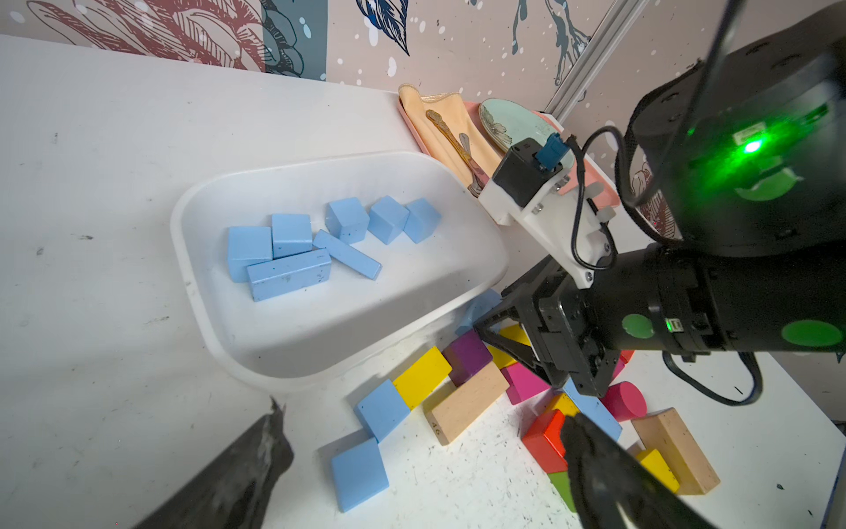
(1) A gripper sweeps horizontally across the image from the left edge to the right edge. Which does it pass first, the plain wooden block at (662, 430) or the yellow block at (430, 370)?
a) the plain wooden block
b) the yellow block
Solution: b) the yellow block
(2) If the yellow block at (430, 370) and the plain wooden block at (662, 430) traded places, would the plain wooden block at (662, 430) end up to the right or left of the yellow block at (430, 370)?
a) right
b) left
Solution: b) left
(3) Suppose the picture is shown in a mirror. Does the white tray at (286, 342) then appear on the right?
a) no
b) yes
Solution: b) yes
